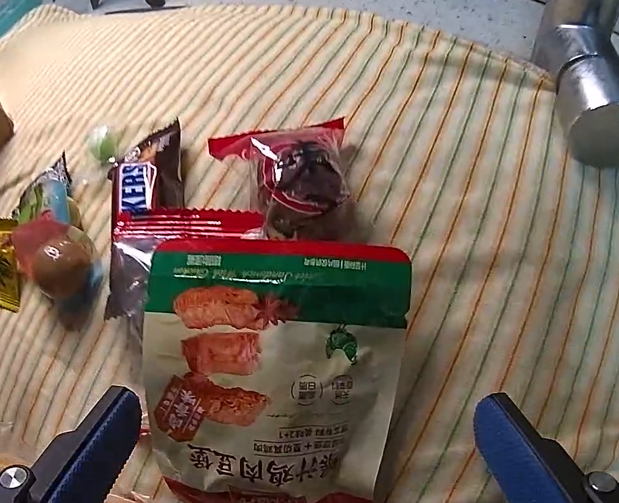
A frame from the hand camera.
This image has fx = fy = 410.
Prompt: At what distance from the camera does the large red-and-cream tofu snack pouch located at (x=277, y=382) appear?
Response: 10.6 cm

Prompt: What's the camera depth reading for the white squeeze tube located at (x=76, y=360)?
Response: not in view

